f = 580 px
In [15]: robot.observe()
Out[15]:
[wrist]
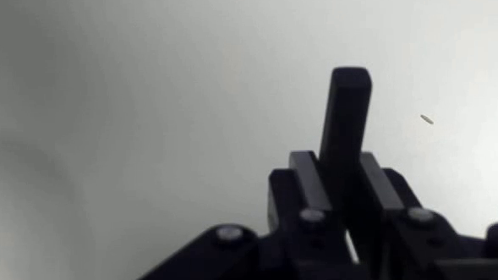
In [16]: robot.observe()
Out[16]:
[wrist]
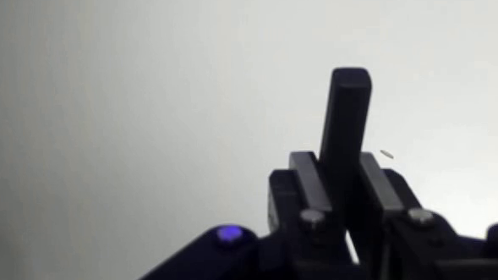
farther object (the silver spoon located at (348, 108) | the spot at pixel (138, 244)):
spot at pixel (138, 244)
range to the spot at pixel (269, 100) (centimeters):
33.3
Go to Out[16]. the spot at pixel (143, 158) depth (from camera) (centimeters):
33.2
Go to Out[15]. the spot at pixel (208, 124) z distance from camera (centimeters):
34.6
